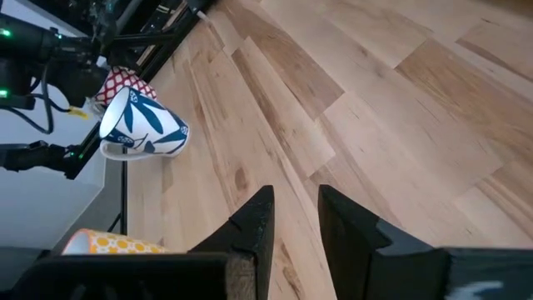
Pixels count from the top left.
If rows were numbered upward starting from the bottom edge, which of the yellow-dotted mug at x=89, y=242 or the white handle at x=125, y=157 would be in a higher-numbered row?
[a] the white handle [b] the yellow-dotted mug
-> a
Suppose you list the objects from nearest to farthest relative to the camera. Is the yellow-dotted mug at x=89, y=242 listed later than the white handle at x=125, y=157?
[a] yes [b] no
-> b
If a tool sits on the left side of the blue-leaf mug at x=141, y=126 in the camera's view and pushes it sideways, will the blue-leaf mug at x=141, y=126 move away from the gripper?
[a] yes [b] no
-> b
If the photo were rotated 90 degrees clockwise, which would be further right: the yellow-dotted mug at x=89, y=242 or the white handle at x=125, y=157?
[a] the yellow-dotted mug [b] the white handle
-> b
